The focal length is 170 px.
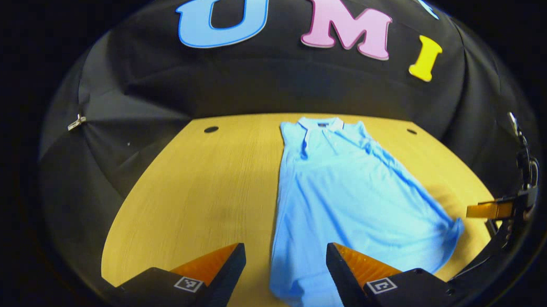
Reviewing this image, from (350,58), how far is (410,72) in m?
0.319

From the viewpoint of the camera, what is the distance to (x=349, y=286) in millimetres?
62

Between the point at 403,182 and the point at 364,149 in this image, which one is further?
the point at 364,149

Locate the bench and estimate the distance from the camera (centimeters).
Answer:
(205, 187), 32.3 centimeters

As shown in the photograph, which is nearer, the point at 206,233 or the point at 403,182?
the point at 206,233

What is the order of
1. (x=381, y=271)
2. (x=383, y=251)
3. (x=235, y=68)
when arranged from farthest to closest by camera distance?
(x=235, y=68)
(x=383, y=251)
(x=381, y=271)

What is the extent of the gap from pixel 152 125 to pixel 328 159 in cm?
69.4

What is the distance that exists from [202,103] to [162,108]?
18.2cm

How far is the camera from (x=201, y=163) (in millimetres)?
403

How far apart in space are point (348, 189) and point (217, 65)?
58.0cm

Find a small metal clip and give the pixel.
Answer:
[76, 122]

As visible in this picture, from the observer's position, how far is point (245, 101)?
2.079 feet

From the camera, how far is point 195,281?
0.192ft

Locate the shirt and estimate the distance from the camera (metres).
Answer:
(351, 198), 0.280 metres

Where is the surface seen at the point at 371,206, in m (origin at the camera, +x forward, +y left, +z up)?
(0.257, -0.176, -0.107)

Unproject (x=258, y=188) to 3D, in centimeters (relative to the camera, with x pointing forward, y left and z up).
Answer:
(32.0, 2.9, -7.5)

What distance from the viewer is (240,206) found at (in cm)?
27.9

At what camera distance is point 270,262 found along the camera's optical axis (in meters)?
0.184

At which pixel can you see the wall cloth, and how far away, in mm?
(246,88), 582 mm

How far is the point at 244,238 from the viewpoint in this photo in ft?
0.724

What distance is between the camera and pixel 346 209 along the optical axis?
0.259 m
